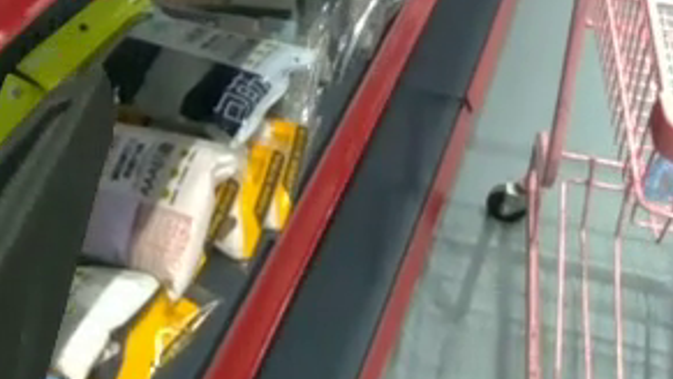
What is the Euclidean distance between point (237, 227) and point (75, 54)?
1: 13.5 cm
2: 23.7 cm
2
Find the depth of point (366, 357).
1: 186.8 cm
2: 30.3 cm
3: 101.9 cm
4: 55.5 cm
3
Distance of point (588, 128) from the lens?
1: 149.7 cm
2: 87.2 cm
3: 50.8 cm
1
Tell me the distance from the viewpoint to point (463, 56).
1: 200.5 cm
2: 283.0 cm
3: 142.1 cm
3
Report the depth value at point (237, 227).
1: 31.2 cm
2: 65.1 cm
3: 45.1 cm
2
